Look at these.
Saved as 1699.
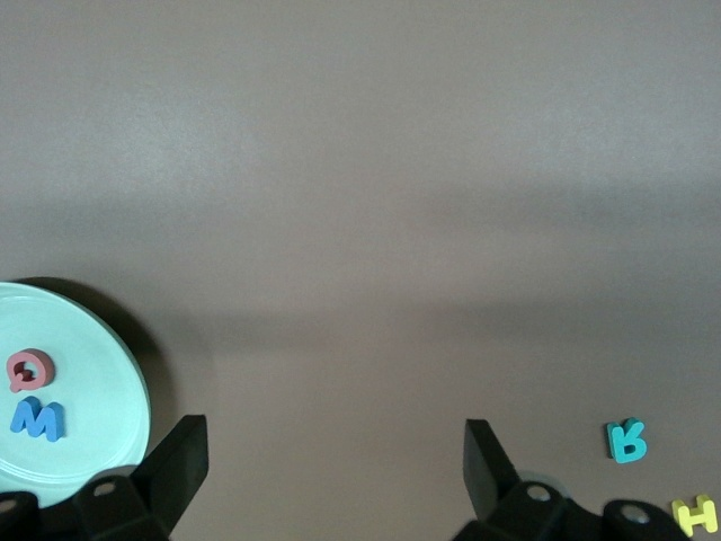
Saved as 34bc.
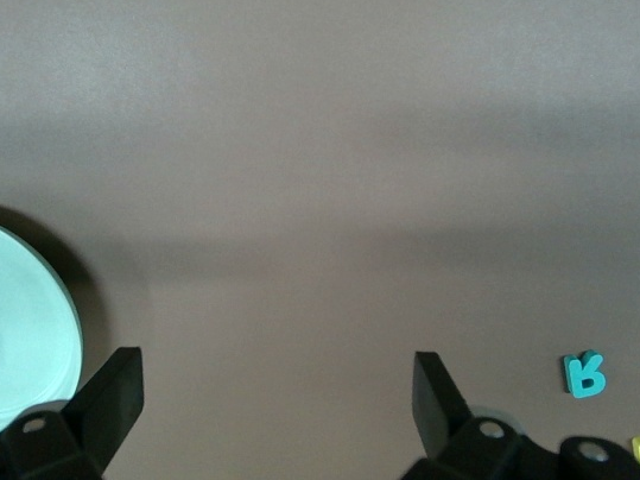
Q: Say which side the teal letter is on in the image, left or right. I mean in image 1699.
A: Right
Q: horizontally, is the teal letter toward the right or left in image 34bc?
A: Right
